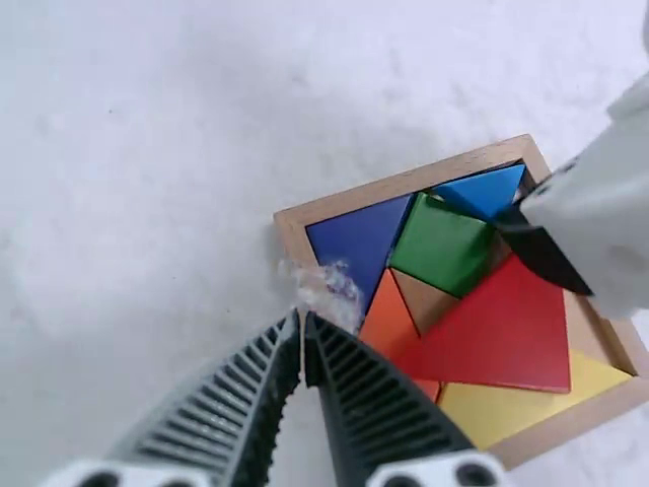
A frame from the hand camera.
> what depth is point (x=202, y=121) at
0.197m
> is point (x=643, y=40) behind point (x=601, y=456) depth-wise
yes
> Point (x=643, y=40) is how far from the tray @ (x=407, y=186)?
0.162m
